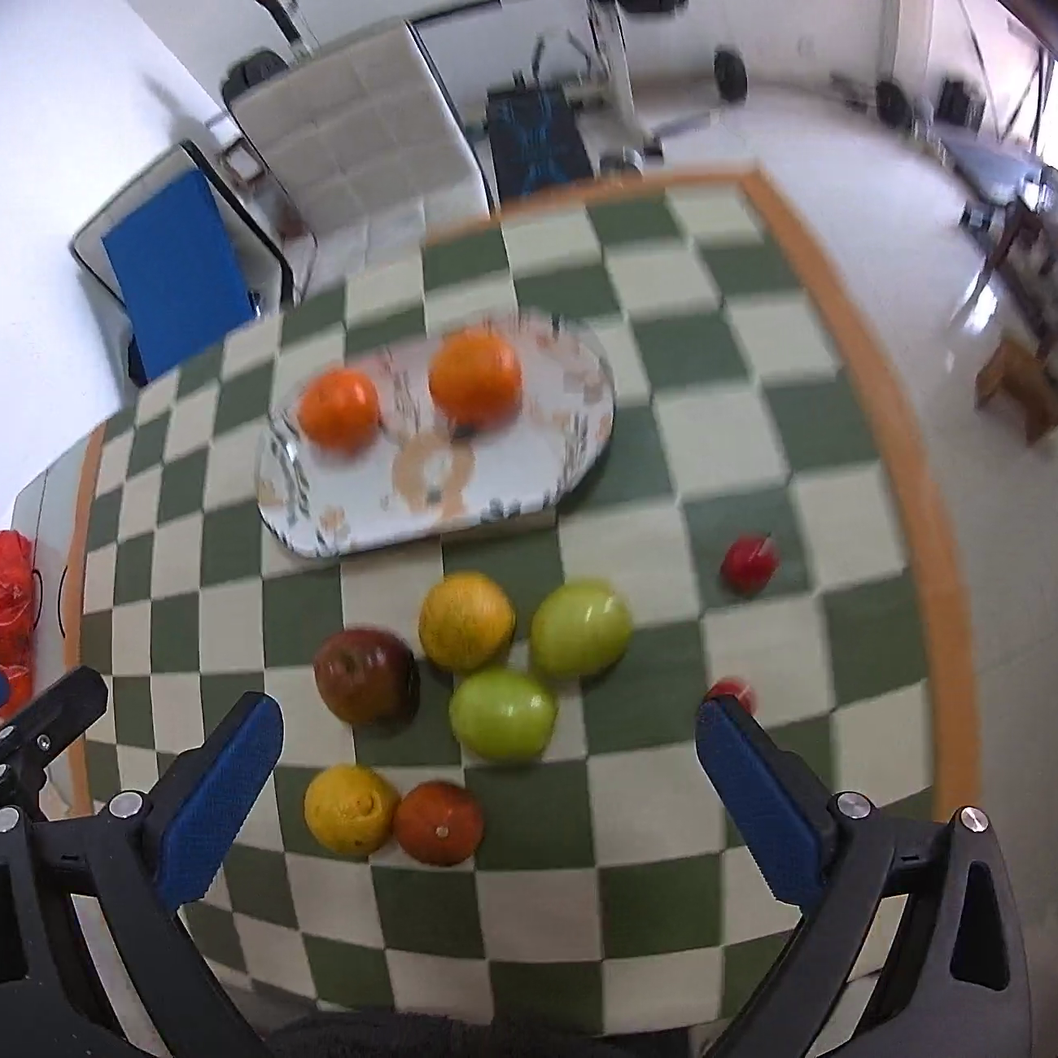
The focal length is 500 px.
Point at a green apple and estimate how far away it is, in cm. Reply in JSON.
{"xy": [501, 710], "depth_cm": 25.8}
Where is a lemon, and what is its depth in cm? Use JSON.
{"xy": [352, 802], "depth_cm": 26.4}
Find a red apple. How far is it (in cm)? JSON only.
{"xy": [366, 670], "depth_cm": 27.9}
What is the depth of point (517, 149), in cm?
118.0
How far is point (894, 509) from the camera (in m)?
0.254
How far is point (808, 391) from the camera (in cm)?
28.9
